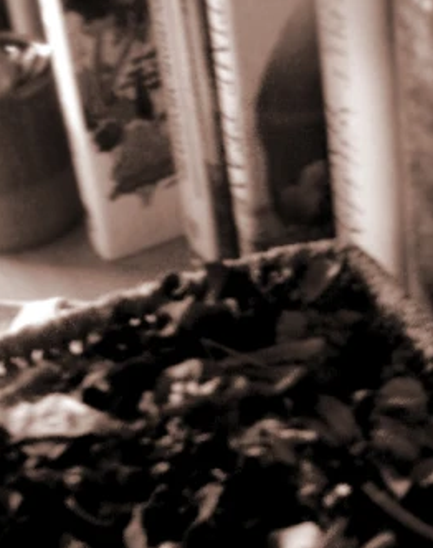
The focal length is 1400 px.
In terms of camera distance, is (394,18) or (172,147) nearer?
(394,18)

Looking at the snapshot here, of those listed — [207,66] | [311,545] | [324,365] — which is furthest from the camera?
[207,66]

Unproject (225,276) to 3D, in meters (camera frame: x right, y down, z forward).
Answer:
(0.00, 0.00, 0.54)

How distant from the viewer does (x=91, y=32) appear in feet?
2.15

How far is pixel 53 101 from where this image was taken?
2.35ft

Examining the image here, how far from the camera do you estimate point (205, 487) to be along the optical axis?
0.46 metres

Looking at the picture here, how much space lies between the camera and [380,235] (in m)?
0.58

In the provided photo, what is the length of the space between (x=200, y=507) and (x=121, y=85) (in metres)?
0.29

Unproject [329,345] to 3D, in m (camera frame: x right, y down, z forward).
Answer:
(0.04, 0.03, 0.51)

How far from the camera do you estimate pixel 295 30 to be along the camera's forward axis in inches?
22.8

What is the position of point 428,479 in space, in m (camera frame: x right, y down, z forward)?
(0.07, 0.07, 0.44)

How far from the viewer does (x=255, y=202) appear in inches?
24.7

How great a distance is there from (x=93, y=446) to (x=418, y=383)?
116mm

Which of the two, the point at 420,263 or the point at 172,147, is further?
the point at 172,147

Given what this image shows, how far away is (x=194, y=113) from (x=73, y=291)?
0.40ft

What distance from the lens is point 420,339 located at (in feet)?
1.67

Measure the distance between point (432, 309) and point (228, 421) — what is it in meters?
0.13

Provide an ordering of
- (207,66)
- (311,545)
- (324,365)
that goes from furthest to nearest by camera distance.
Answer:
(207,66) > (324,365) > (311,545)

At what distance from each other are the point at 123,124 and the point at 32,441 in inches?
9.3

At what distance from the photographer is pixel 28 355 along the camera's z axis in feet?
1.79

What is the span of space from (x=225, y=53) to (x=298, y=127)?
0.15 feet

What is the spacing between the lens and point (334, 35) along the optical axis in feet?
1.77

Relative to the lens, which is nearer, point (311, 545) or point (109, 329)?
point (311, 545)
